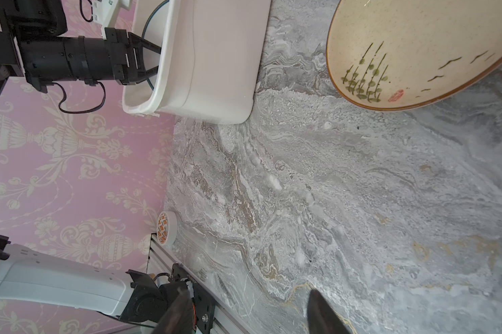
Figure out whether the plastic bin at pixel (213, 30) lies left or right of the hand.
left
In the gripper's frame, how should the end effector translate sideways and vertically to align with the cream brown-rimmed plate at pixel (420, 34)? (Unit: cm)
right: 17.5cm; up: 10.4cm
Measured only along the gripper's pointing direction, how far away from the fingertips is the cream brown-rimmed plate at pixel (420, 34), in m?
0.204m
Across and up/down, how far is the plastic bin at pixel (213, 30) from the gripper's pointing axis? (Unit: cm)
left: 5.3cm; up: 11.7cm
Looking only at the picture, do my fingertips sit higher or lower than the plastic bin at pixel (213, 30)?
lower
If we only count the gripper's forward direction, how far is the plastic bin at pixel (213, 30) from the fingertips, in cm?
33.3cm
